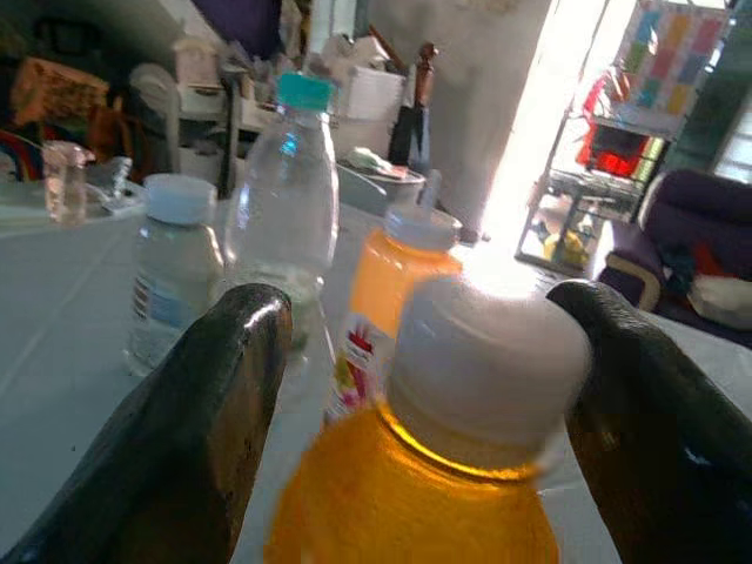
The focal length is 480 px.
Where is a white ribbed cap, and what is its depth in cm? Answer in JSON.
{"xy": [429, 229], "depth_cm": 21.6}
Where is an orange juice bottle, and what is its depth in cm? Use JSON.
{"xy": [403, 253], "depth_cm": 22.0}
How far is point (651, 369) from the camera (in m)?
0.066
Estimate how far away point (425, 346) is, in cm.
6.9
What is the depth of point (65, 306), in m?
0.362
